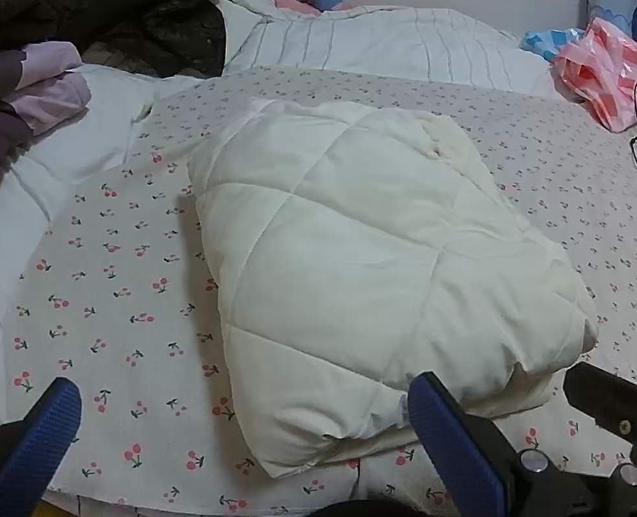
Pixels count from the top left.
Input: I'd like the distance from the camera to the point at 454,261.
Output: ~22.5 centimetres
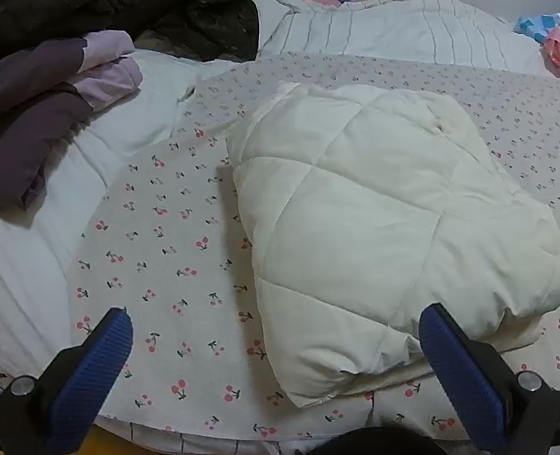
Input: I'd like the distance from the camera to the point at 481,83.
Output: ~65.4 centimetres
